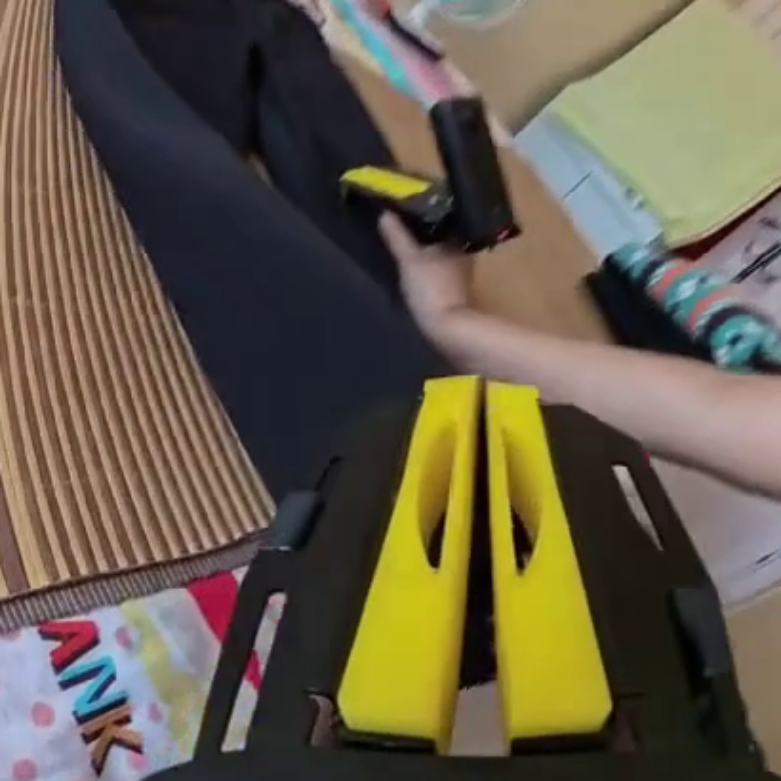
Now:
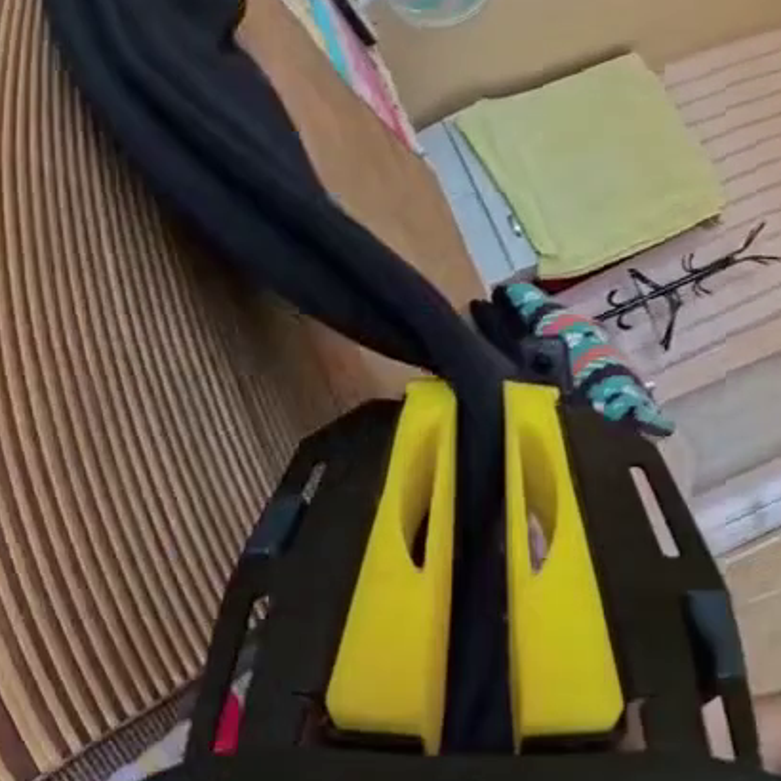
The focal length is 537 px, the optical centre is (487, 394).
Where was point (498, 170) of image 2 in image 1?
[605, 147]
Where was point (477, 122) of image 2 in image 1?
[572, 106]
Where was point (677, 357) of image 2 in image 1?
out of view
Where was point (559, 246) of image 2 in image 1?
[683, 209]
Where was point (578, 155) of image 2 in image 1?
[680, 112]
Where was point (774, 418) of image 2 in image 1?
out of view
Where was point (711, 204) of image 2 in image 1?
out of view
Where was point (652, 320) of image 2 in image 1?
out of view
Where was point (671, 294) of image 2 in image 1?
out of view
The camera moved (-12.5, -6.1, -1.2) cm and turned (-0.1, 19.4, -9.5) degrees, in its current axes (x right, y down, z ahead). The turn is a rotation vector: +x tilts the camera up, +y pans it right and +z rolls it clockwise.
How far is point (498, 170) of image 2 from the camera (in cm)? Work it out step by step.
Match in image 1: (605, 147)
Lens distortion: too large to triangulate
Depth: about 248.6 cm
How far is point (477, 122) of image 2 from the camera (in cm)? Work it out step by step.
Match in image 1: (572, 106)
Lens distortion: too large to triangulate
Depth: about 249.3 cm
